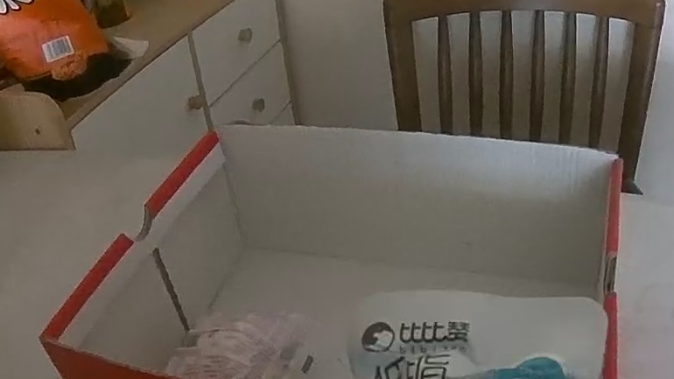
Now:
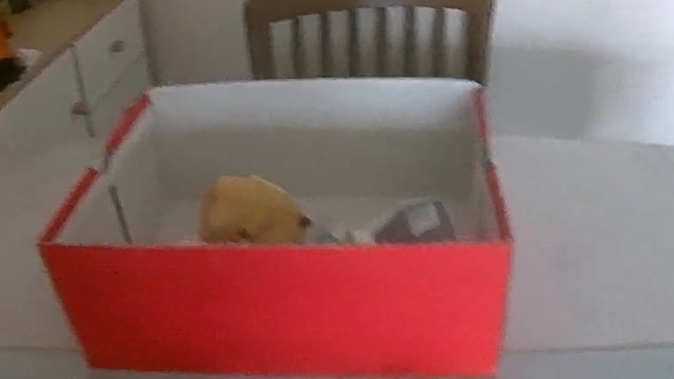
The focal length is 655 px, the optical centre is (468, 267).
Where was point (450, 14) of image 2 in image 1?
[614, 24]
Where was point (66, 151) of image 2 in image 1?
[154, 167]
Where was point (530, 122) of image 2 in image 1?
out of view
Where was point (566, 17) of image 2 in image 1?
out of view
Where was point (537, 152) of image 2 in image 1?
out of view
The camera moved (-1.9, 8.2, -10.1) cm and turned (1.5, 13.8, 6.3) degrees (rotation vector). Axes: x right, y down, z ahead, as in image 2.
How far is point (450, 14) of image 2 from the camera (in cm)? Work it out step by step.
In image 1: (614, 24)
Lens distortion: too large to triangulate
Depth by eye ≈ 115.7 cm
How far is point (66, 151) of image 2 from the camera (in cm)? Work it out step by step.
In image 1: (154, 167)
Lens distortion: too large to triangulate
Depth by eye ≈ 60.3 cm
